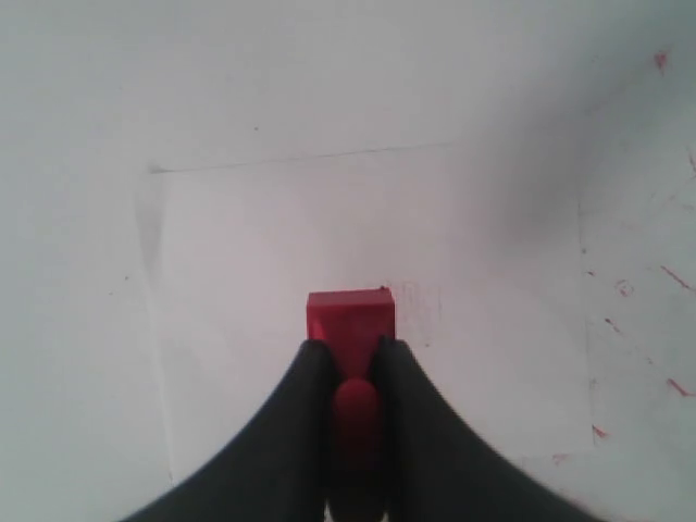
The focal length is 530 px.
From where the picture was taken, pixel (546, 389) is about 18 cm away.
From where the picture was taken, pixel (315, 384) is about 9 cm away.
From where the picture was taken, pixel (52, 318) is about 18 cm away.
From where the picture was taken, pixel (393, 26) is about 17 cm away.
